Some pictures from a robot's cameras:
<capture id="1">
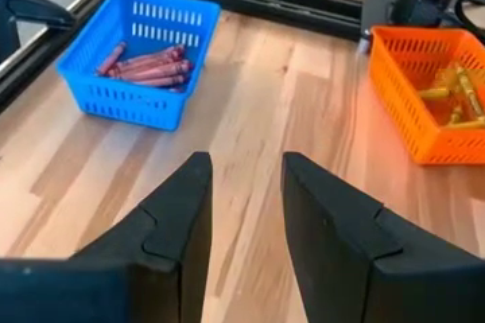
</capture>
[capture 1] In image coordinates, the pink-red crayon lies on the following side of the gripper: left.
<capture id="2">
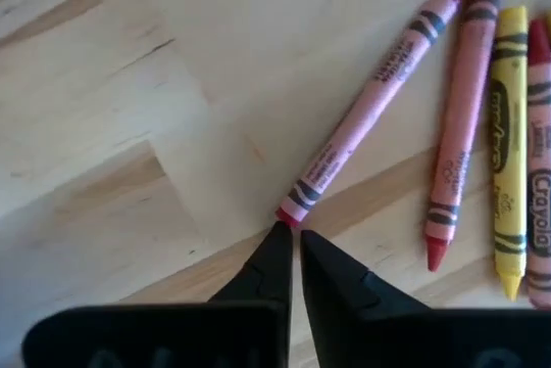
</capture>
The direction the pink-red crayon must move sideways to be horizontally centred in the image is left.
